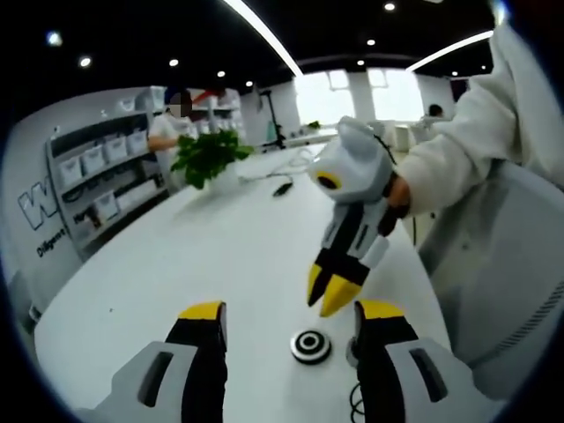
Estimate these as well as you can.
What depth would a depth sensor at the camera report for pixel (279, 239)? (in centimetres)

Roughly 39.2 centimetres

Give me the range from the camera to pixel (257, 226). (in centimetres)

Roughly 46.7 centimetres

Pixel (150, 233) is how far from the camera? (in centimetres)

Roughly 58.4 centimetres

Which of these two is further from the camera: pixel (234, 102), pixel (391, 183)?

Pixel (234, 102)

